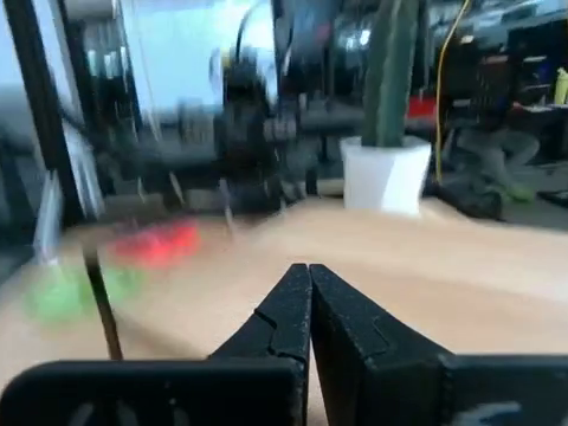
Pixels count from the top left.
- Between point (341, 326) and point (550, 27), how much farther out is the latter? In centimetres, please.
- 290.3 cm.
- please estimate depth for point (382, 134)
In centimetres, please.
- 59.5 cm.
- Determine whether point (126, 241) is positioned at a distance of less than 120 cm from the camera.
- Yes.
- Range to point (381, 33)? In centimetres, please.
- 55.0 cm.
- Tell me the distance from the viewpoint to point (419, 103). In centimetres, please.
- 285.9 cm.
